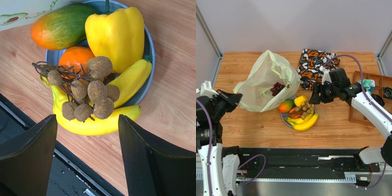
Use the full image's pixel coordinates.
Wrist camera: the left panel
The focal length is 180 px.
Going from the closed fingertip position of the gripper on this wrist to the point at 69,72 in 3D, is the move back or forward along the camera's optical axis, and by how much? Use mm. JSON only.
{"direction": "forward", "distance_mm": 74}

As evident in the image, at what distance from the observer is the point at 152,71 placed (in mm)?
256

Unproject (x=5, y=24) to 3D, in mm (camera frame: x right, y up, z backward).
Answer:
(-129, 103, -237)

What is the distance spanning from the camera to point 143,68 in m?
0.229

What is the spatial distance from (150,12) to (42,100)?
275 millimetres

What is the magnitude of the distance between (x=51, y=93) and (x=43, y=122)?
26.8 cm

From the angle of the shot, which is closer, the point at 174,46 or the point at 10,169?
the point at 10,169

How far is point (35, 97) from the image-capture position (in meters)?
0.398

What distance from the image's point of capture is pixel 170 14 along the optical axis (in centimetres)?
26.5

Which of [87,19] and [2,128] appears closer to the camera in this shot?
[87,19]

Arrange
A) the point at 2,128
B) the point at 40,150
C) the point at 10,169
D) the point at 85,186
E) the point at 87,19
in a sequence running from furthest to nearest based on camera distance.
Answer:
the point at 2,128, the point at 85,186, the point at 87,19, the point at 40,150, the point at 10,169

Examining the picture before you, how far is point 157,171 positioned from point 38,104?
1.217 feet

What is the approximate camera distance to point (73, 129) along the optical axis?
0.281 m

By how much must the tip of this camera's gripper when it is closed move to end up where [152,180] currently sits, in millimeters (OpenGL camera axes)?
(31, -16, 80)

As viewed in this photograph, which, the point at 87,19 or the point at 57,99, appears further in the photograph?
the point at 57,99

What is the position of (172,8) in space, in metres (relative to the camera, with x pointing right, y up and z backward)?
(0.109, 0.132, -0.263)

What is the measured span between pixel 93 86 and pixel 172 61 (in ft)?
0.502

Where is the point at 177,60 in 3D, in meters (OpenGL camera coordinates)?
(0.121, 0.057, -0.272)

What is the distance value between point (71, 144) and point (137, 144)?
1.015 ft

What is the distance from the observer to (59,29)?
0.264 m

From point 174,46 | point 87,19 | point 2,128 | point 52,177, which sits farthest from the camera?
point 2,128

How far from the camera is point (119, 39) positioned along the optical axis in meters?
0.223

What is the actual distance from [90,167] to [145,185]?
32.0 cm

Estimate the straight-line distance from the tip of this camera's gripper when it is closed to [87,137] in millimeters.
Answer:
223

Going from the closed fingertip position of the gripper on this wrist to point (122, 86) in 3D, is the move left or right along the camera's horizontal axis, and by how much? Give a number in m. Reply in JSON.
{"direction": "right", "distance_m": 0.042}

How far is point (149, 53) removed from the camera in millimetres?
271

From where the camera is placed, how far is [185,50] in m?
0.266
